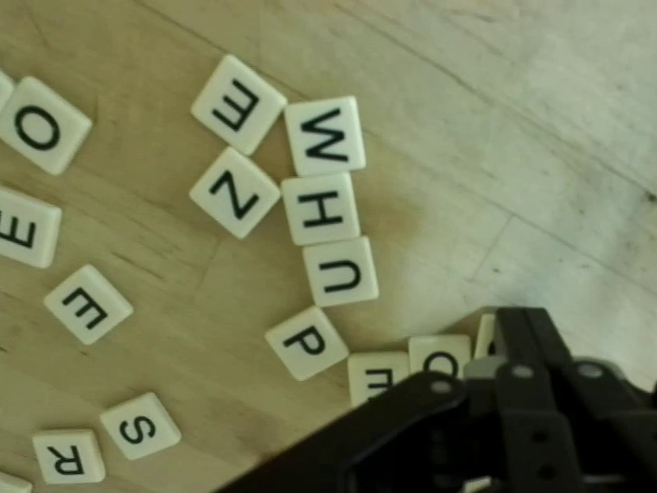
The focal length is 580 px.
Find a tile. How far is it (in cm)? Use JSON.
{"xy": [86, 302], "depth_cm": 16.9}
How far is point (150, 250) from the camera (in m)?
0.168
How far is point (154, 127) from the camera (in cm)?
15.6
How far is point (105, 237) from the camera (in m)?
0.167
